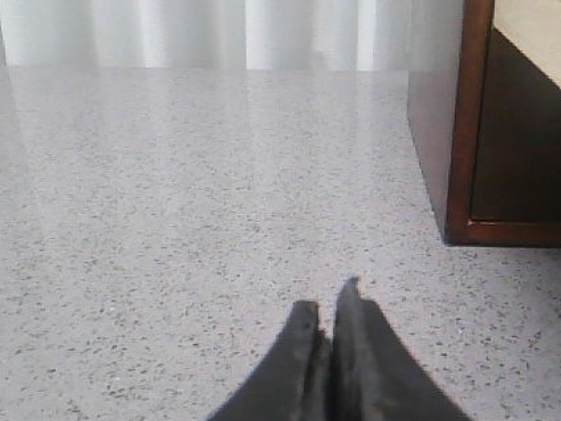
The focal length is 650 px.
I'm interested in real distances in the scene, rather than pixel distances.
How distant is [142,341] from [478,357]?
0.14 m

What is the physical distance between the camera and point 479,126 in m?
0.32

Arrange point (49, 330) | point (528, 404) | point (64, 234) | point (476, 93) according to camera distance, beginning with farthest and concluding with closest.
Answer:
point (64, 234), point (476, 93), point (49, 330), point (528, 404)

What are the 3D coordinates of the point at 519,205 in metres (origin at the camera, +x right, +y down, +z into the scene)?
(0.124, -0.003, 0.328)

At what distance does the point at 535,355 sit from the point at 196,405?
13.3 centimetres

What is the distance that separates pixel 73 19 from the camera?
2.471 ft

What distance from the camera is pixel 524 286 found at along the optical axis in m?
0.30

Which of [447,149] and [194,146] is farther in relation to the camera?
[194,146]

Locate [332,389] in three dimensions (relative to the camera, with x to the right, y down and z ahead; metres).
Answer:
(0.009, 0.031, 0.112)

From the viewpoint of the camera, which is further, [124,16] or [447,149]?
[124,16]

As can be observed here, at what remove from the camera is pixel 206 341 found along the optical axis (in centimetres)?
27.2

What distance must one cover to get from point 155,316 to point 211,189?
0.483ft

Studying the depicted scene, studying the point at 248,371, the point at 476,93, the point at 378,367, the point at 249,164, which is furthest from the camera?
the point at 249,164

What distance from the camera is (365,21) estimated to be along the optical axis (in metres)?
0.73

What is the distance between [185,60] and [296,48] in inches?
5.11

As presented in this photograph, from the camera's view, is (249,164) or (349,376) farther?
(249,164)

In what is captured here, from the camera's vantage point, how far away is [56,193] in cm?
42.6

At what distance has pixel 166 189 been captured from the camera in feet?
1.40

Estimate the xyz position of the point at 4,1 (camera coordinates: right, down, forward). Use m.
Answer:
(-0.304, -0.231, 0.752)

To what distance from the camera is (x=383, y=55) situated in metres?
0.74

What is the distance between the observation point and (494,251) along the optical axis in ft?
1.10

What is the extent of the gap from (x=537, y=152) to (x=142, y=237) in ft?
0.70

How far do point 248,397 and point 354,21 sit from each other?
2.261 feet
